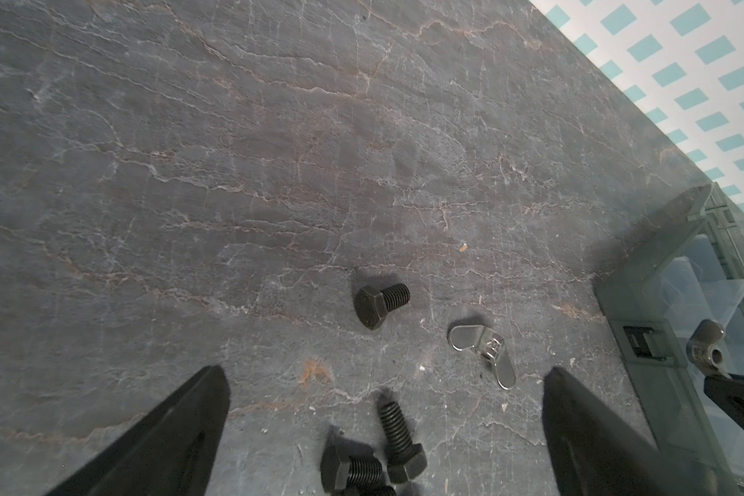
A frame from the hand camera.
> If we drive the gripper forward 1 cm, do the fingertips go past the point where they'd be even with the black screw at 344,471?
No.
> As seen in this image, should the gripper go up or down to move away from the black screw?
Up.
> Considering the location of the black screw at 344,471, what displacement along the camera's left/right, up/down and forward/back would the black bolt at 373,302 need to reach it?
Left 1.4 cm; down 7.2 cm; back 2.7 cm.
